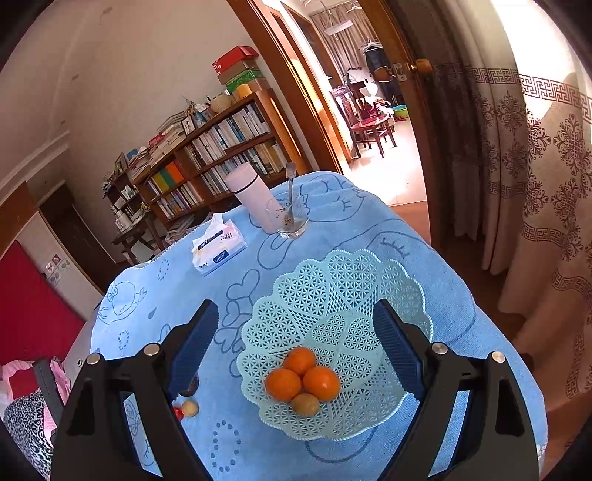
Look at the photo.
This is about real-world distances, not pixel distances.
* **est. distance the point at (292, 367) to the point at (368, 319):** 0.1m
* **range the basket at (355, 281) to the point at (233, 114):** 1.3m
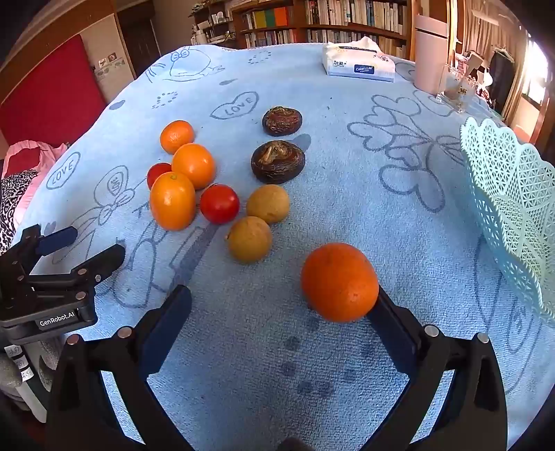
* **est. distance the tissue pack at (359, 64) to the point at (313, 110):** 0.2m
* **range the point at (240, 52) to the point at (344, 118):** 0.4m
